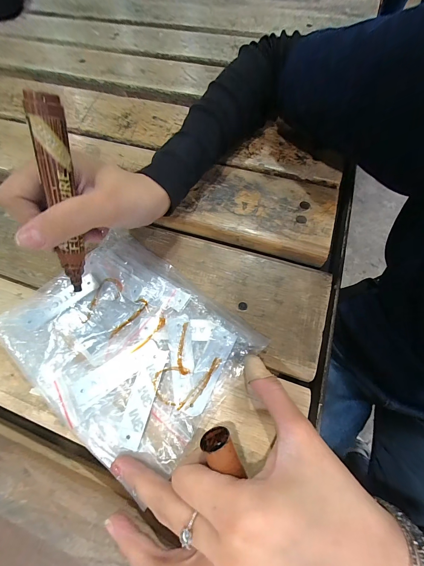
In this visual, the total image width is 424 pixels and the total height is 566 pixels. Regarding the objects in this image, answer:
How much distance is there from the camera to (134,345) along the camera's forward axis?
0.19m

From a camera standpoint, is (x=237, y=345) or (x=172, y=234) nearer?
(x=237, y=345)

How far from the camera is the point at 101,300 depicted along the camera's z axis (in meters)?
0.21

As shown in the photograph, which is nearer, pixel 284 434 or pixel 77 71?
pixel 284 434

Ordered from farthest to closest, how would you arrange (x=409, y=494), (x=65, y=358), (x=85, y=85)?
(x=85, y=85) → (x=409, y=494) → (x=65, y=358)

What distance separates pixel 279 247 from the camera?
231 millimetres

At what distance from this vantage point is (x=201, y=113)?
232mm

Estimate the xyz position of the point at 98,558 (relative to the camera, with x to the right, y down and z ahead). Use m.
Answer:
(-0.065, 0.158, 0.145)

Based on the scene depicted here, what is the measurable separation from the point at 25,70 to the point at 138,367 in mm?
507

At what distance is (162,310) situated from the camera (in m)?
0.21

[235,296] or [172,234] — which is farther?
[172,234]

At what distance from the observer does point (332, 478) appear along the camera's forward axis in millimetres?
133

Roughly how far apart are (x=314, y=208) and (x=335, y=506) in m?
0.22

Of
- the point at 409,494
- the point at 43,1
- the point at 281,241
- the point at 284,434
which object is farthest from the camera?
the point at 43,1

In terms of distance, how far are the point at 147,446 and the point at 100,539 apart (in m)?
0.05

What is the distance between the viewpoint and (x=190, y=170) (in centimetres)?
23.2

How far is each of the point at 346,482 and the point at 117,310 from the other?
0.612 ft

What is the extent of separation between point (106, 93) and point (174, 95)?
10.4cm

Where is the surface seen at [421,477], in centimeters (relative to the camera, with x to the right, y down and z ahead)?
(27.0, 25.0, 32.6)

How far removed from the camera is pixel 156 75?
36.9 centimetres

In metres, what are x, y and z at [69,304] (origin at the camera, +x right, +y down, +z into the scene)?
(-0.118, 0.018, 0.209)

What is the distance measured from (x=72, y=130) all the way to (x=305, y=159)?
0.948 feet

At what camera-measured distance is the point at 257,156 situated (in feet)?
0.93
